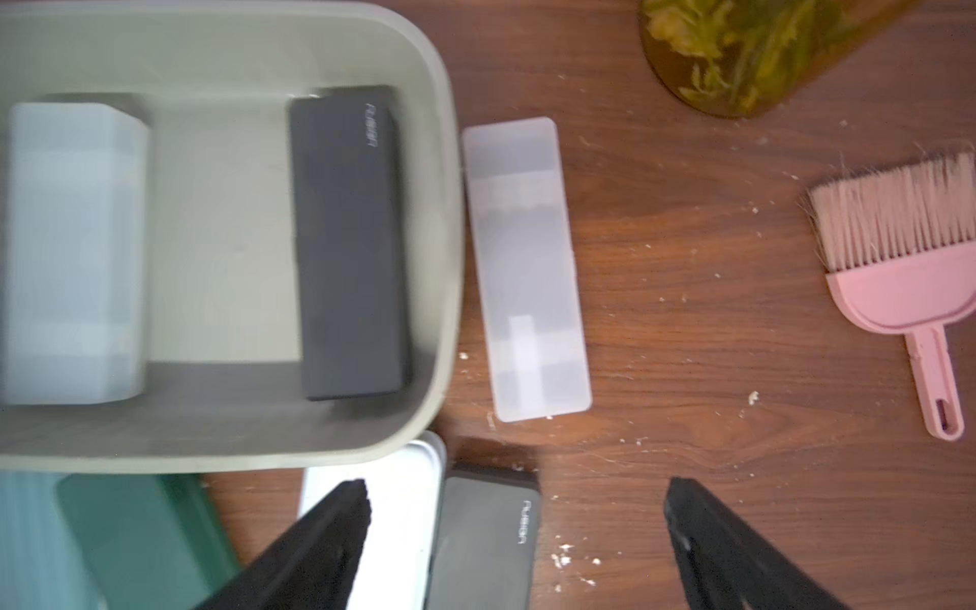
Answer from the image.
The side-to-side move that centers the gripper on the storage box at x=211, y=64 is 8.1 in to the left.
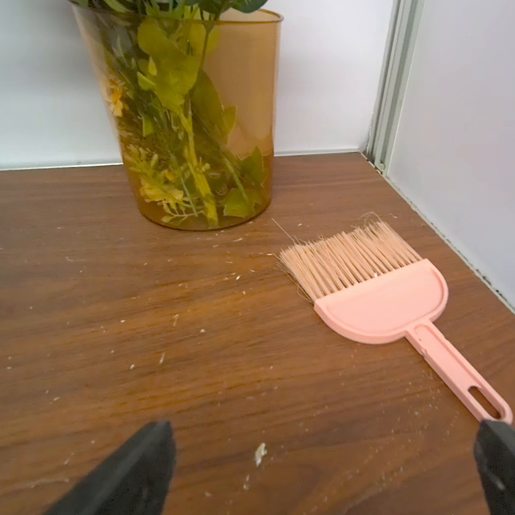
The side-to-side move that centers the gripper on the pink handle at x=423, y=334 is 3.4 in to the right.
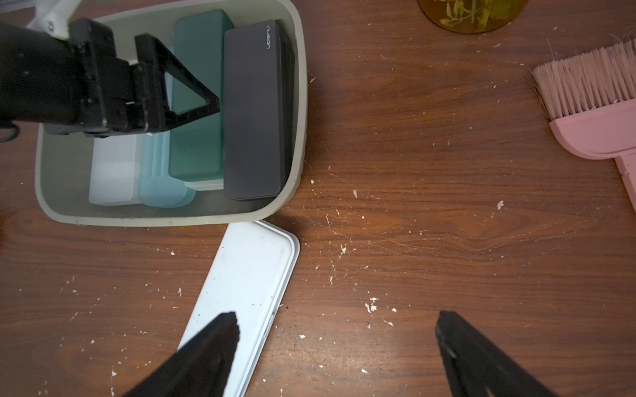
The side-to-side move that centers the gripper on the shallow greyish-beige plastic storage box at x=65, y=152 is 14.5 in to the left.
